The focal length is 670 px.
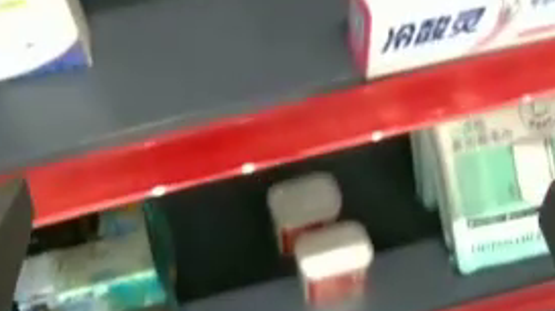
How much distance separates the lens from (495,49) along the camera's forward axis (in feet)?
1.518

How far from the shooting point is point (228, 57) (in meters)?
0.472

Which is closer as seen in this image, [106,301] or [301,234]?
[106,301]

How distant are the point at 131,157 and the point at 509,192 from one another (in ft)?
1.725

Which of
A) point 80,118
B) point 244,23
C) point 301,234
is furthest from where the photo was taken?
point 301,234

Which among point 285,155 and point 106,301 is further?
point 106,301

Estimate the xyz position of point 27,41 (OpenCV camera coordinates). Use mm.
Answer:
(-168, -76, 448)

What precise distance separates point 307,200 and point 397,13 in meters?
0.393

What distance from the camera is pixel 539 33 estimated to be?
0.463m

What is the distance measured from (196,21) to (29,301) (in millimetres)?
300

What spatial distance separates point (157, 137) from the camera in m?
0.430

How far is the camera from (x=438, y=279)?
31.54 inches

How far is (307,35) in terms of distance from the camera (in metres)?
0.482

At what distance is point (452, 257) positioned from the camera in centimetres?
81.5

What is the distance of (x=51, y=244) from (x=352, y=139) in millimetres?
325

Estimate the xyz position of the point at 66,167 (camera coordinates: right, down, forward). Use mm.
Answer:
(-135, 8, 421)

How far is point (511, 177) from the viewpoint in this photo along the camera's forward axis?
2.630ft

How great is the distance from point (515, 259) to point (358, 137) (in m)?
0.434

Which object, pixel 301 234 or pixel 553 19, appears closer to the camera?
pixel 553 19

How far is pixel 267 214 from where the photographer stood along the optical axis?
87.4 cm

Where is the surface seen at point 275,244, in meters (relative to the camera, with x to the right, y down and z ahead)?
(-0.002, 0.115, 0.842)

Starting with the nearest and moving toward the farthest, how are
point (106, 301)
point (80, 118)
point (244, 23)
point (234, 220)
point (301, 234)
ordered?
point (80, 118) → point (244, 23) → point (106, 301) → point (301, 234) → point (234, 220)

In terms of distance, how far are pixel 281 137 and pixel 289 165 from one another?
0.463m
